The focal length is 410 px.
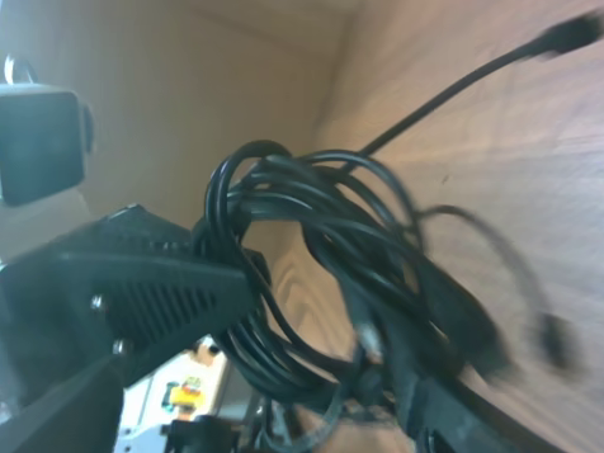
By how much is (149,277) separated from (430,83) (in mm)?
410

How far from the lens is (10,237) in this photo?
0.152 metres

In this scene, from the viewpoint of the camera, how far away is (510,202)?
0.964 ft

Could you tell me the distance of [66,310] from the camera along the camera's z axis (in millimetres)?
145

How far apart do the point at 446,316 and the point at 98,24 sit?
3.277 feet

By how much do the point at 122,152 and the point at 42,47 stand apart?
0.281 meters

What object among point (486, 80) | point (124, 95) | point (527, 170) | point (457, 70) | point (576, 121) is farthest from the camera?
point (124, 95)

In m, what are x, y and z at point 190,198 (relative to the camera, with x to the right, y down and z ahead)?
(-0.255, -0.064, 0.924)

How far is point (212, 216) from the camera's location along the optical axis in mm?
145

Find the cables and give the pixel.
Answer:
[308, 253]

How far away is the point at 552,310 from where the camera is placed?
23.9cm

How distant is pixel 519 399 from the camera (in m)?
0.242

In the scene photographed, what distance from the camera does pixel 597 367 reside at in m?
0.208

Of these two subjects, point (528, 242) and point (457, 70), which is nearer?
point (528, 242)

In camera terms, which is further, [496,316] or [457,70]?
[457,70]

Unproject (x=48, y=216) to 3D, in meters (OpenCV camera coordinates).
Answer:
(-0.106, -0.004, 0.164)

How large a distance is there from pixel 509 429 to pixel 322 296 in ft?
1.766

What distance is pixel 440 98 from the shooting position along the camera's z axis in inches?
16.41
